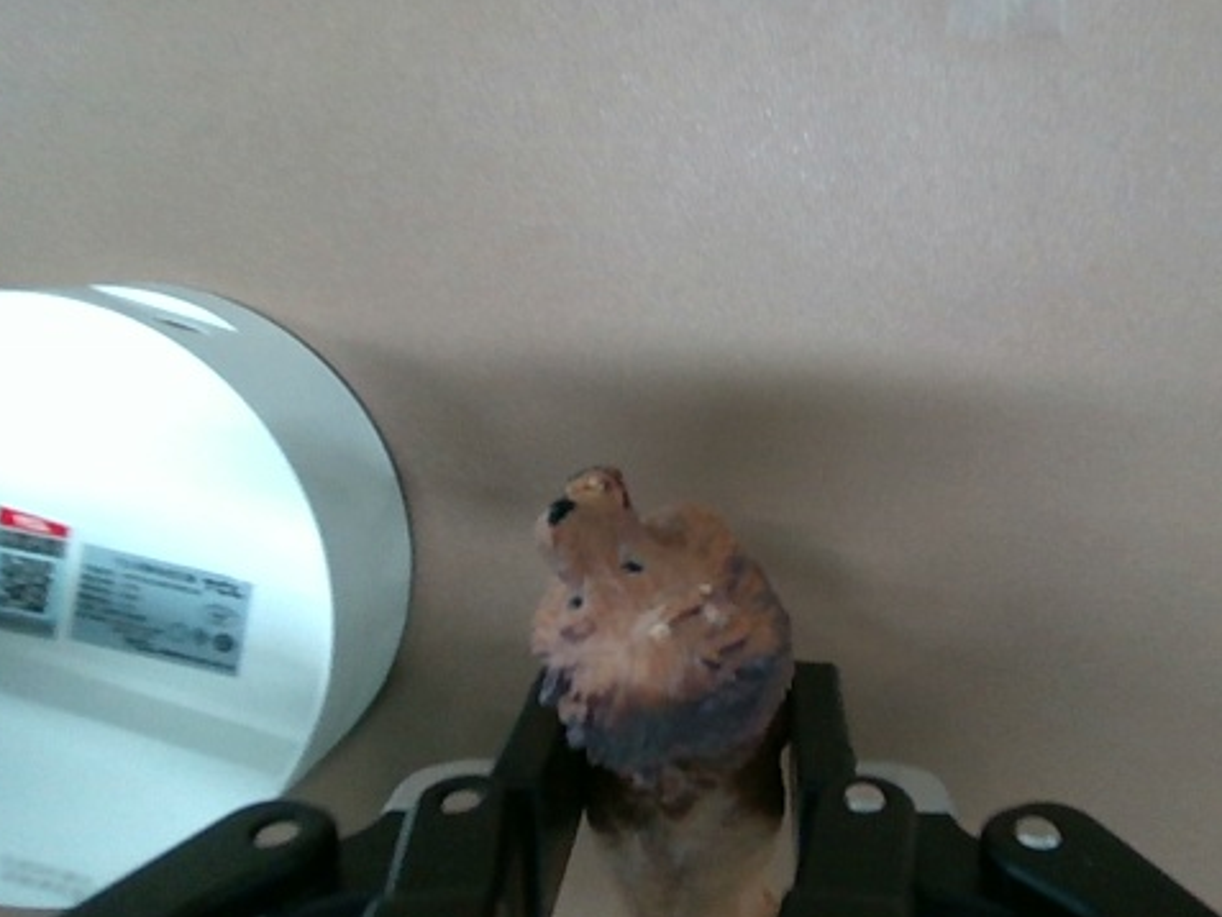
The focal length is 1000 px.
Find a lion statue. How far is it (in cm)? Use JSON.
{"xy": [662, 659], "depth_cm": 11.6}
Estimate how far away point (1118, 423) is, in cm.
20.5
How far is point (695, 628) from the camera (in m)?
0.119
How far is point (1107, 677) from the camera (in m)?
0.210
